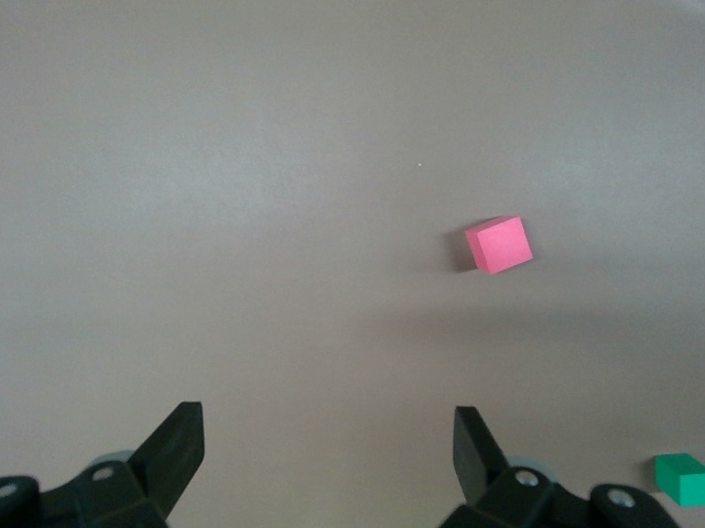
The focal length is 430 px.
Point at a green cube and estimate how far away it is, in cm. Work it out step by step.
Pixel: (681, 479)
Edge pixels: (677, 453), (677, 503)
Size in pixels = 503 - 453 = 50 px
Actual size ≈ 6.9 cm
Distance from the camera = focal length · actual size / size in pixels = 430 · 6.9 / 50 = 59.3 cm
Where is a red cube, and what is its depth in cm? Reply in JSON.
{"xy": [498, 243], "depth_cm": 55.5}
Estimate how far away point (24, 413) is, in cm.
65.5
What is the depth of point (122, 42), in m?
0.583
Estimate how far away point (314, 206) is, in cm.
61.1
